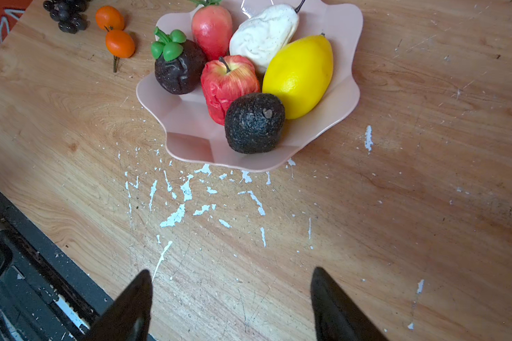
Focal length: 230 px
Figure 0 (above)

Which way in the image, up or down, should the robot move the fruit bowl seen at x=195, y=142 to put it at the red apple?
Up
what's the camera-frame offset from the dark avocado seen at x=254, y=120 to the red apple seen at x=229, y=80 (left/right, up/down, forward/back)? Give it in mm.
Left by 21 mm / up by 44 mm / forward by 48 mm
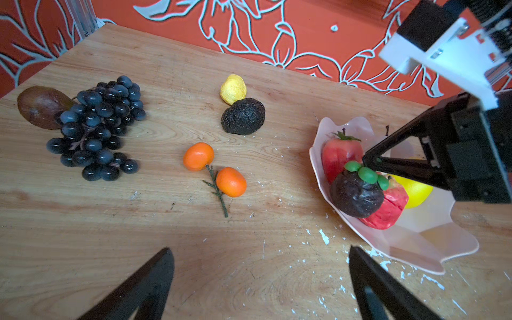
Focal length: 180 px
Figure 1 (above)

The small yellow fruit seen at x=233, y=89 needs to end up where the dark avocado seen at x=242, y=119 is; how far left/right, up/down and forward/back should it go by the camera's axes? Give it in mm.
Right by 23 mm / down by 64 mm / back by 48 mm
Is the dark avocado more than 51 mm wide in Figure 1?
Yes
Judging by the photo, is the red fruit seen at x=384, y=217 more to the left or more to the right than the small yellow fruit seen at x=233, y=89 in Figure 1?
Right
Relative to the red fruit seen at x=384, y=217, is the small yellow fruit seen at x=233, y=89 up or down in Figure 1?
Up
